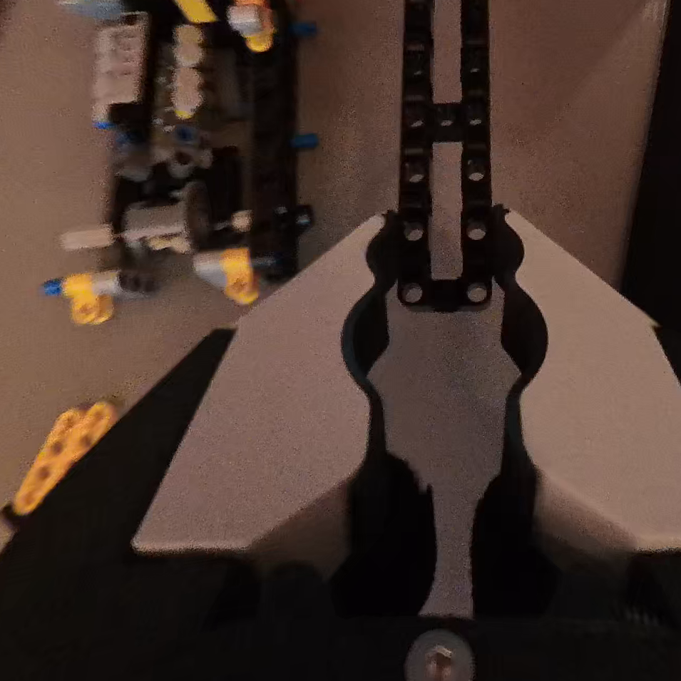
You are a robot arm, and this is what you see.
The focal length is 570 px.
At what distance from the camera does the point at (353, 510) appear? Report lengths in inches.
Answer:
Its depth is about 2.9 in.
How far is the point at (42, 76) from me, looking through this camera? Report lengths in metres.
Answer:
It's 0.242 m away.
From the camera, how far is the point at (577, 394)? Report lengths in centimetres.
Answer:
About 7.8 cm.
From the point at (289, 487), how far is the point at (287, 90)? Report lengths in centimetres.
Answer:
Roughly 16.6 cm in a straight line.
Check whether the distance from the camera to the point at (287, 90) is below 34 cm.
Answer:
yes
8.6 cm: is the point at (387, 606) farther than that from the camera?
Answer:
yes
